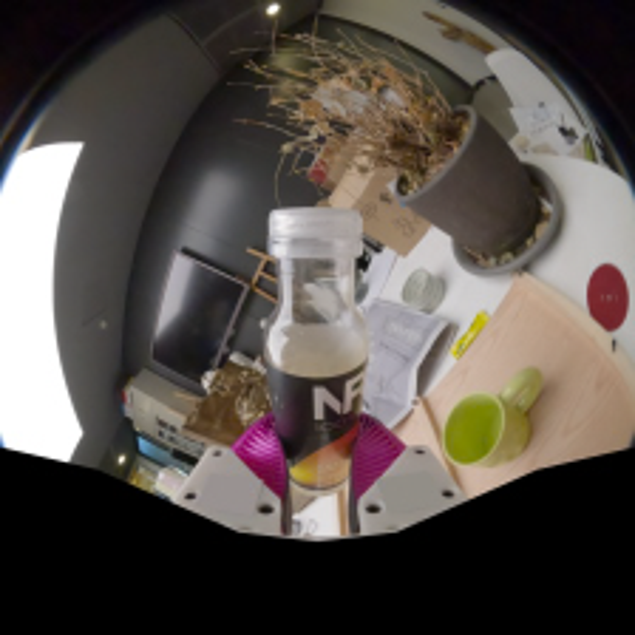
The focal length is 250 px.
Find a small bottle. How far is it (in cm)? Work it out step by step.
Position in the image: (316, 338)
Endpoints: (265, 351), (367, 351)
Apparent span = 367 − 265 = 102 px
Actual span ≈ 4.2 cm
Depth = focal length × actual span / apparent span = 250 × 4.2 / 102 = 10.3 cm
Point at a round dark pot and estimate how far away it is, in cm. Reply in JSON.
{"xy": [483, 197], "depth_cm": 23.9}
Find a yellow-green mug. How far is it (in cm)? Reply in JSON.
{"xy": [483, 429], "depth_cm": 22.9}
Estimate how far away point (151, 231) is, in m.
2.161
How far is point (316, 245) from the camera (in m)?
0.084
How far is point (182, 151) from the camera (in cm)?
185.1
